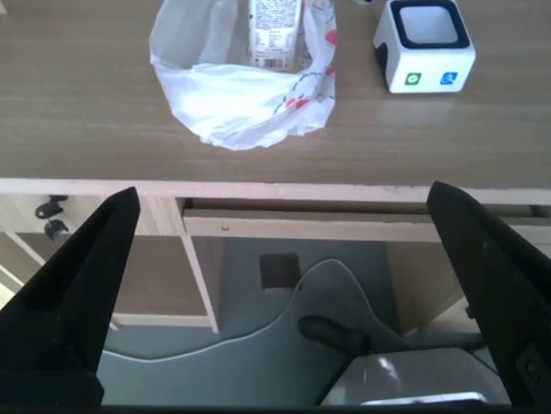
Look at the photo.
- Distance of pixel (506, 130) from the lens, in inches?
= 18.9
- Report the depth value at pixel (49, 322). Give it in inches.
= 3.0
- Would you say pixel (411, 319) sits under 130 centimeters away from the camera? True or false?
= true
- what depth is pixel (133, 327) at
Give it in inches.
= 39.6
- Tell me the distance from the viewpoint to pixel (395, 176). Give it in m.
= 0.427
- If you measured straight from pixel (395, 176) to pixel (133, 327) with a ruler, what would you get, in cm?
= 85.5
